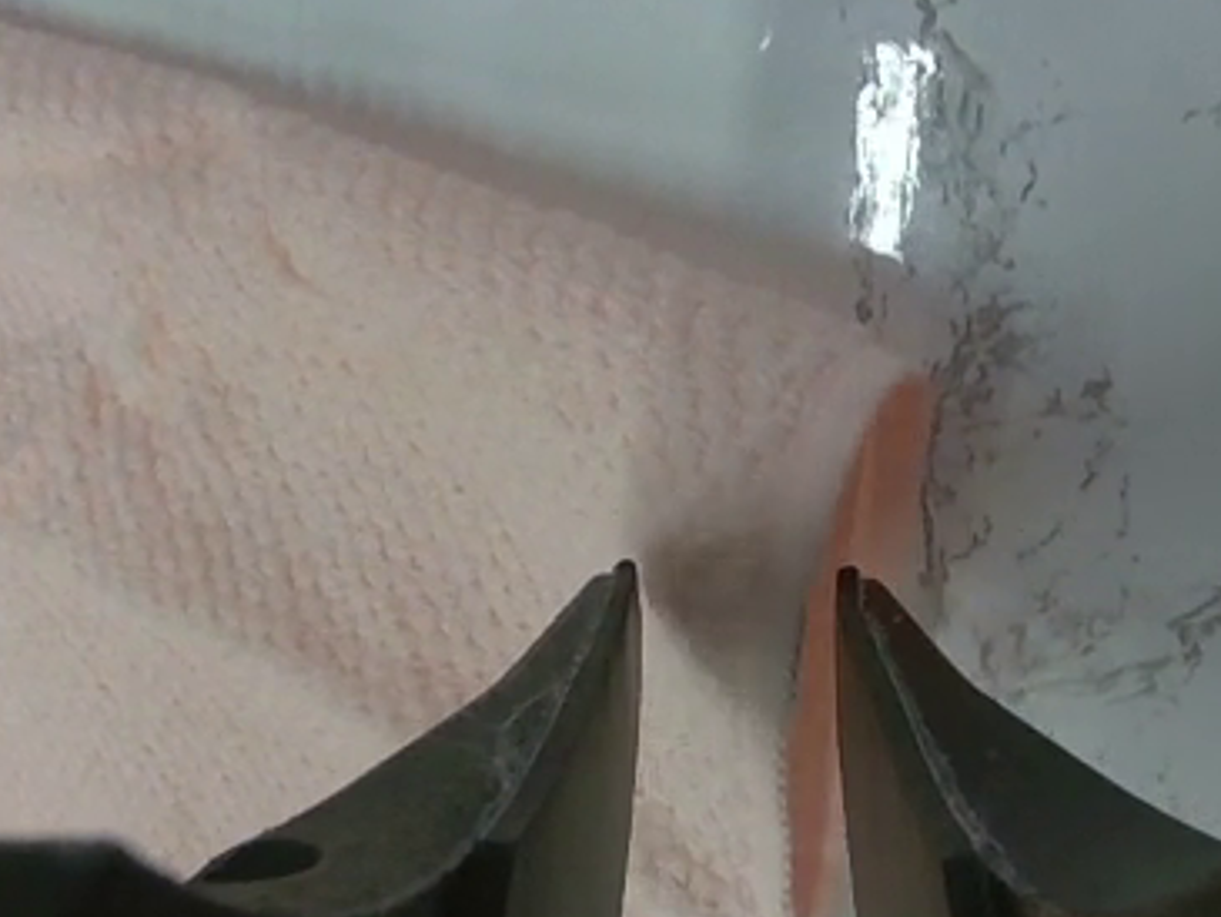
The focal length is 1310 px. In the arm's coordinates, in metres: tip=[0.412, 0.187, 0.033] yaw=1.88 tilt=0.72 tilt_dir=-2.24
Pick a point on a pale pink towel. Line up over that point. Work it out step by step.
Pale pink towel: pixel (158, 433)
Where the gripper would land: (767, 582)
Gap right in the image ≈ -0.107 m
Gap up in the image ≈ 0.005 m
Image right, in the arm's axes = (cos(yaw), sin(yaw)) = (cos(1.88), sin(1.88)) = (-0.304, 0.953)
Image up, in the arm's axes = (-sin(yaw), cos(yaw)) = (-0.953, -0.304)
Move = gap right × image right + gap up × image up = -0.107 × (-0.304, 0.953) + 0.005 × (-0.953, -0.304) = (0.028, -0.103) m
Target = tip + move = (0.412, 0.187) + (0.028, -0.103) = (0.440, 0.084) m
Length of the move = √(0.028² + (-0.103)²) = 0.107 m
Lined up before the move (within 0.02 m)? 0.107 ≥ 0.02, so no
